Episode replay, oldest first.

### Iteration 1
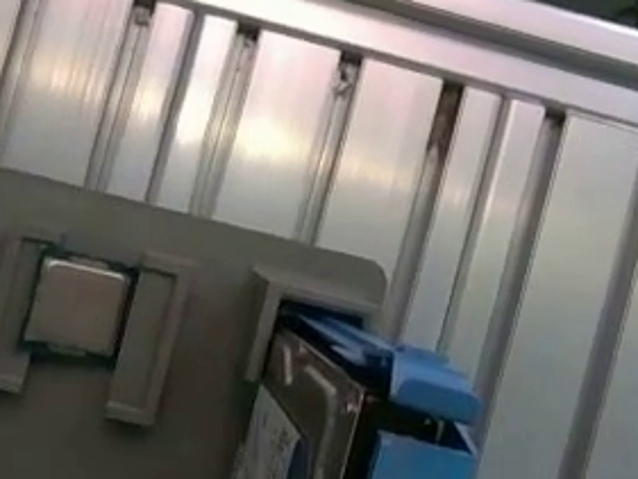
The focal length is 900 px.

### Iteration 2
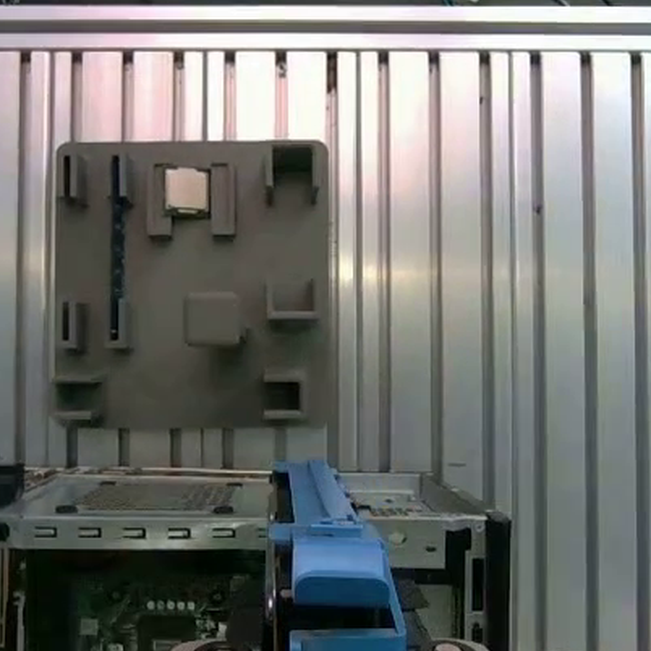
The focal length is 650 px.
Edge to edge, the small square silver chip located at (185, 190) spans 0.03 metres.
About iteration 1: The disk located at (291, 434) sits 0.23 metres from the camera.
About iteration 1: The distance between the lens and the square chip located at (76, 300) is 0.31 metres.
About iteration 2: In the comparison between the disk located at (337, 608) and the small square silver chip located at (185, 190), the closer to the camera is the disk.
